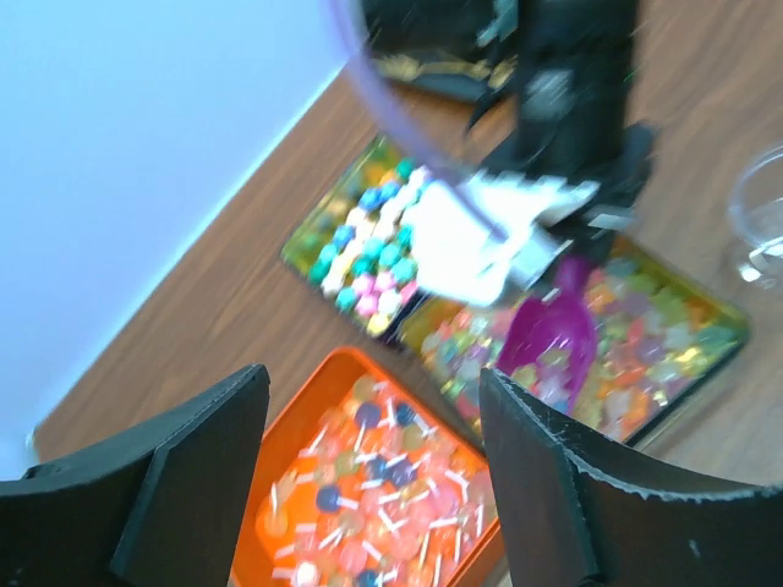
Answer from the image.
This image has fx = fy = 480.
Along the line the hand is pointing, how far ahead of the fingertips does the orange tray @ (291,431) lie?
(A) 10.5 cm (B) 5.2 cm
A
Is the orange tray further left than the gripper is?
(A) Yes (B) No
A
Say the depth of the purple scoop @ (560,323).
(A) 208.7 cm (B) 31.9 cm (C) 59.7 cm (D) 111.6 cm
B
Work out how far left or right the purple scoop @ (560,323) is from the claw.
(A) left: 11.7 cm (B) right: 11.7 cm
B
